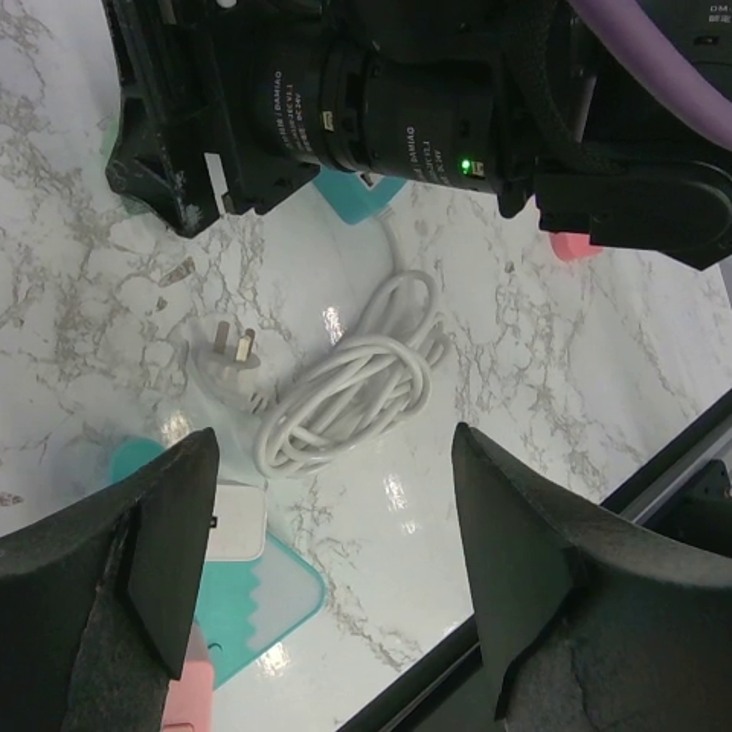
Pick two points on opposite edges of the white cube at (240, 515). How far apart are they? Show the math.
True size ≈ 3.1 cm
Endpoints: (233, 561), (245, 485)
Apparent size = √((245 − 233)² + (561 − 485)²) = 77 px
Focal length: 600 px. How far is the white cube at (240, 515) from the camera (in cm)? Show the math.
Depth = focal length × true size ÷ apparent size = 600 × 3.1 ÷ 77 = 24.2 cm
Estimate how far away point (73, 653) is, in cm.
6.9
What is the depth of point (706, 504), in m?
0.572
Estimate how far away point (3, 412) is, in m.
0.292
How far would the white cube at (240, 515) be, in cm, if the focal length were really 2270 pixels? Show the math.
Depth = focal length × true size ÷ apparent size = 2270 × 3.1 ÷ 77 = 91.4 cm
